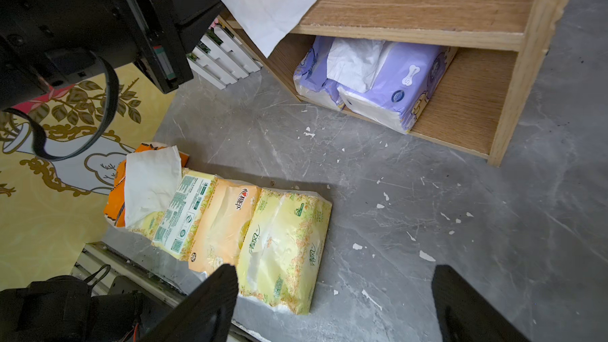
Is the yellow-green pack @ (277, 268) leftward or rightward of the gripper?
Left
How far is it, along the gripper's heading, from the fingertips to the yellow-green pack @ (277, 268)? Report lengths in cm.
10.8 centimetres
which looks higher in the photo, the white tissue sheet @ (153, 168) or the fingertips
The white tissue sheet @ (153, 168)
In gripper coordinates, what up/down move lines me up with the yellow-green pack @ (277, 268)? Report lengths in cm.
Down: 14.0 centimetres
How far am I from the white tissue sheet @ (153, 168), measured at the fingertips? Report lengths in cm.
43.6 centimetres
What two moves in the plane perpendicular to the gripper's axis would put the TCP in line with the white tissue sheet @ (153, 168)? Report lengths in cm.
Left: 31.5 centimetres and down: 12.3 centimetres
